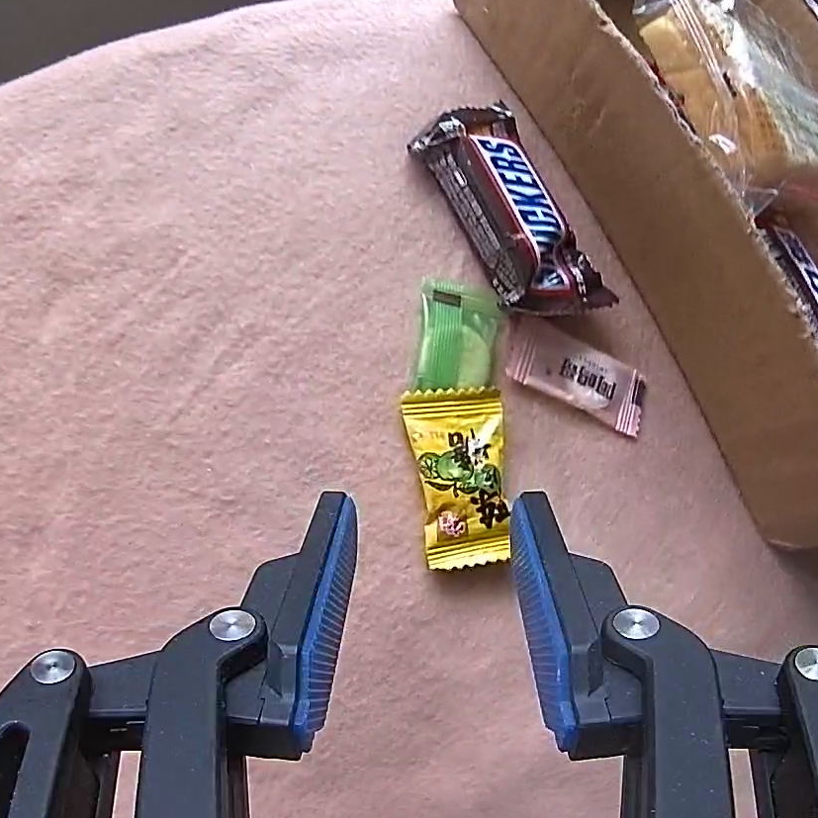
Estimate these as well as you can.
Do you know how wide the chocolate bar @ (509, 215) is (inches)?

1.2 in

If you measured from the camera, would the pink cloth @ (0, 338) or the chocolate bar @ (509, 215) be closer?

The pink cloth, it seems.

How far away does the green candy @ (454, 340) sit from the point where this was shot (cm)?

I'd estimate 17.2 cm.

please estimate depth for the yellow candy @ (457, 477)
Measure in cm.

15.6 cm or so.

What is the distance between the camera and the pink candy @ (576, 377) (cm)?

Maybe 18.4 cm.

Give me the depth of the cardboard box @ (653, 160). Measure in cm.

Depth: 16.6 cm.

